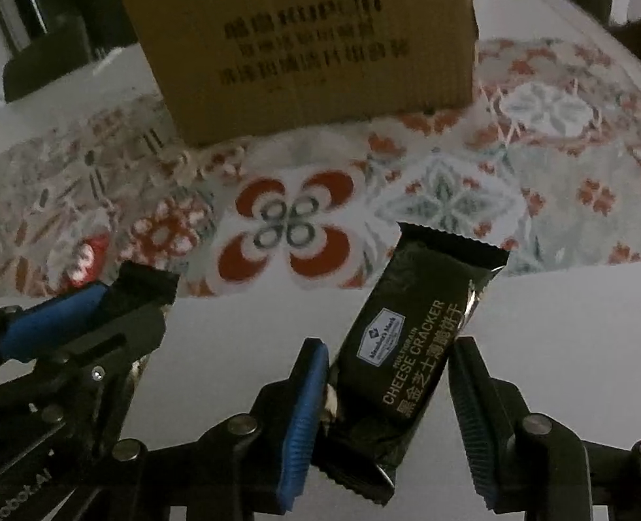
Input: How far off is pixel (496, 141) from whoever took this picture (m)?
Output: It's 0.24 m away.
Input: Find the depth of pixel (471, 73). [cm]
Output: 24 cm from the camera.
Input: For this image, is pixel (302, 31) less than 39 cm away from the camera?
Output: Yes.
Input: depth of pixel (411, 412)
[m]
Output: Depth: 0.10 m.
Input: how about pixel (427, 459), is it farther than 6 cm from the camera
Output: Yes.
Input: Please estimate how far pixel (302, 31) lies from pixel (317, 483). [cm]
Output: ~25 cm
